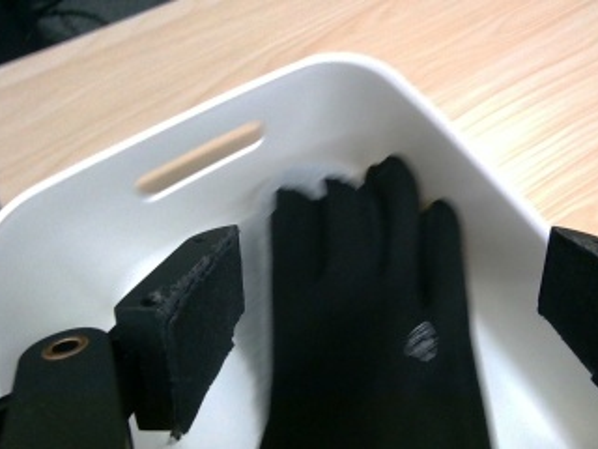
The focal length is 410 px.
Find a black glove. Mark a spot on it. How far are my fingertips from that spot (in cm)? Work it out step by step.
Where the fingertips would meet: pixel (391, 251), depth: about 11.4 cm
Black glove: pixel (374, 378), depth: about 19.9 cm
Forward = object depth - fingertip depth = 19.9 - 11.4 = 8.5 cm
Right of the fingertips: about -0.1 cm
Down from the fingertips: about 6.8 cm
Distance = sqrt(forward^2 + right^2 + down^2) = sqrt(8.5^2 + (-0.1)^2 + 6.8^2) = 10.9 cm
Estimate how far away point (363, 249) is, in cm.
22.2
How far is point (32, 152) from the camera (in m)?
0.288
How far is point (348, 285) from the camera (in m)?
0.215
